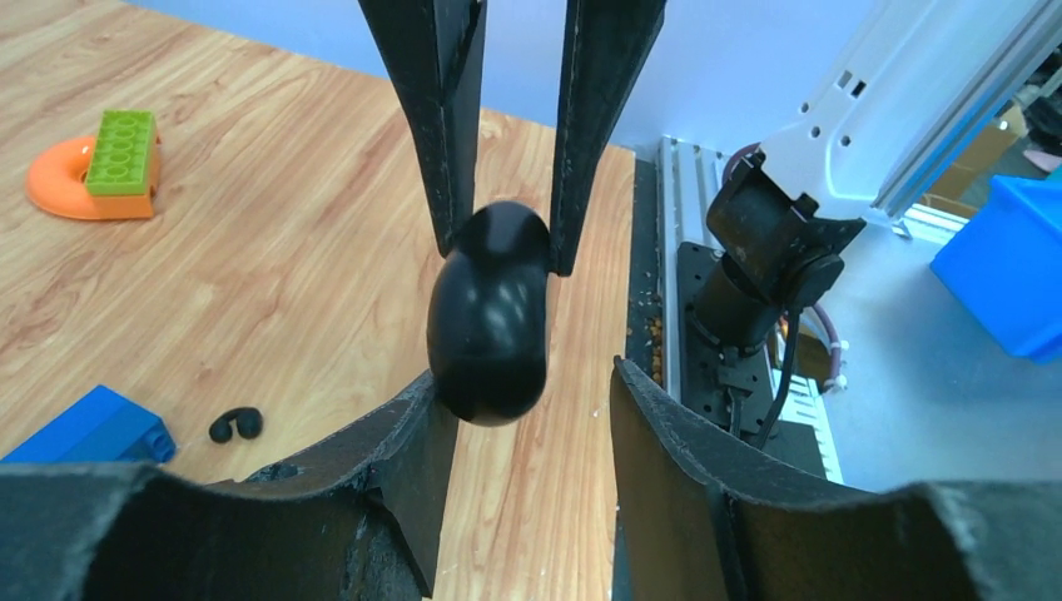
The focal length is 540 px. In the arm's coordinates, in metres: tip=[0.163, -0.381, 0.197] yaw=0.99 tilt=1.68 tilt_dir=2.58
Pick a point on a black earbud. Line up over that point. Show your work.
Black earbud: at (244, 413)
Going straight down, the gripper lands at: (462, 589)
Error right in the image ≈ -0.131 m
Error up in the image ≈ 0.076 m
Image right, in the arm's axes = (cos(yaw), sin(yaw)) = (cos(0.99), sin(0.99)) = (0.549, 0.836)
Image up, in the arm's axes = (-sin(yaw), cos(yaw)) = (-0.836, 0.549)
Move = error right × image right + error up × image up = -0.131 × (0.549, 0.836) + 0.076 × (-0.836, 0.549) = (-0.135, -0.068) m
New position = tip + move = (0.163, -0.381) + (-0.135, -0.068) = (0.028, -0.449) m
Distance to move = √((-0.135)² + (-0.068)²) = 0.151 m
Lined up before moving (within 0.02 m)? 0.151 ≥ 0.02, so no
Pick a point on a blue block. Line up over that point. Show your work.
Blue block: at (104, 431)
Going straight down, the gripper lands at: (462, 589)
Error right in the image ≈ -0.182 m
Error up in the image ≈ 0.046 m
Image right, in the arm's axes = (cos(yaw), sin(yaw)) = (cos(0.99), sin(0.99)) = (0.549, 0.836)
Image up, in the arm's axes = (-sin(yaw), cos(yaw)) = (-0.836, 0.549)
Move = error right × image right + error up × image up = -0.182 × (0.549, 0.836) + 0.046 × (-0.836, 0.549) = (-0.138, -0.127) m
New position = tip + move = (0.163, -0.381) + (-0.138, -0.127) = (0.025, -0.508) m
Distance to move = √((-0.138)² + (-0.127)²) = 0.188 m
Lined up before moving (within 0.02 m)? 0.188 ≥ 0.02, so no
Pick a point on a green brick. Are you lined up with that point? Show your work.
Green brick: at (115, 178)
Going straight down, the gripper lands at: (462, 589)
Error right in the image ≈ -0.269 m
Error up in the image ≈ 0.229 m
Image right, in the arm's axes = (cos(yaw), sin(yaw)) = (cos(0.99), sin(0.99)) = (0.549, 0.836)
Image up, in the arm's axes = (-sin(yaw), cos(yaw)) = (-0.836, 0.549)
Move = error right × image right + error up × image up = -0.269 × (0.549, 0.836) + 0.229 × (-0.836, 0.549) = (-0.339, -0.099) m
New position = tip + move = (0.163, -0.381) + (-0.339, -0.099) = (-0.176, -0.480) m
Distance to move = √((-0.339)² + (-0.099)²) = 0.353 m
Lined up (within 0.02 m)? 0.353 ≥ 0.02, so no
